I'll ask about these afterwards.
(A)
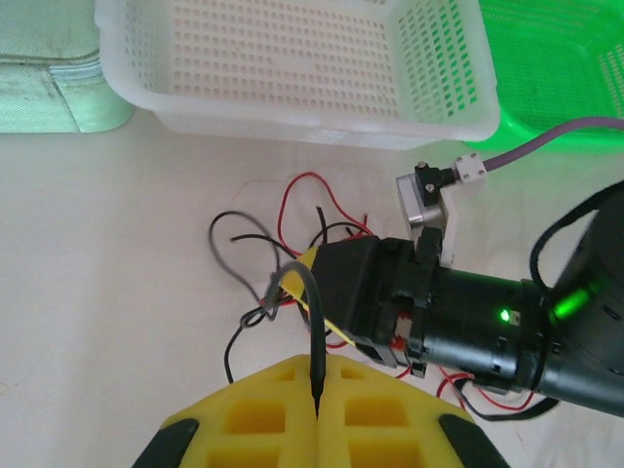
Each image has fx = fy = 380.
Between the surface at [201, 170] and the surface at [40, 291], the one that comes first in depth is the surface at [40, 291].
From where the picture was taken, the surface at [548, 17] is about 56.5 cm away.
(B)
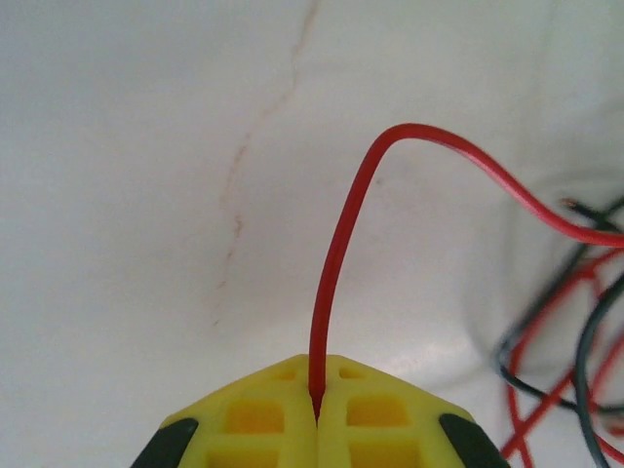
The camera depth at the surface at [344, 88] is 10.8 cm.
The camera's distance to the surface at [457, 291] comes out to 12.1 cm.
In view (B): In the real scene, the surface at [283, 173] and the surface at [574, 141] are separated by 8.9 cm, point to point.
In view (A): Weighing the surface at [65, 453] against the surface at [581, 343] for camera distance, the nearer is the surface at [581, 343].
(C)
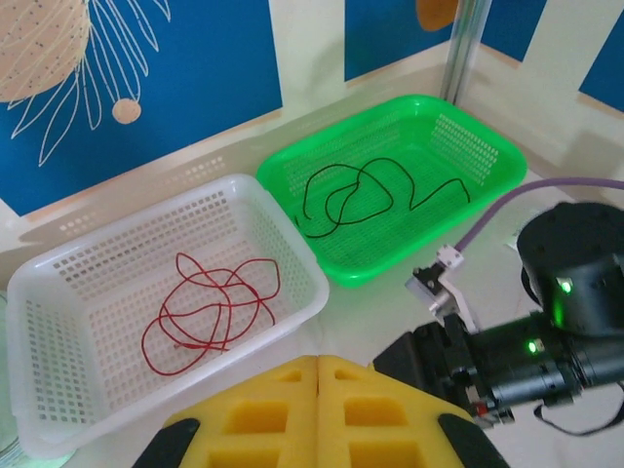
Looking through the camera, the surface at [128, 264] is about 56.3 cm away.
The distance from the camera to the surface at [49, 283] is 51.0 cm.
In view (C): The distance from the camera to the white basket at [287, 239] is 50.2 cm.
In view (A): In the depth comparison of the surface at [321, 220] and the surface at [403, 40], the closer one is the surface at [321, 220].
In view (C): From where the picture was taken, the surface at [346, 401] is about 7.1 cm away.
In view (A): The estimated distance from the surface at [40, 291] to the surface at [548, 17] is 72.5 cm.
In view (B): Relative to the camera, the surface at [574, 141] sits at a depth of 11.6 cm.
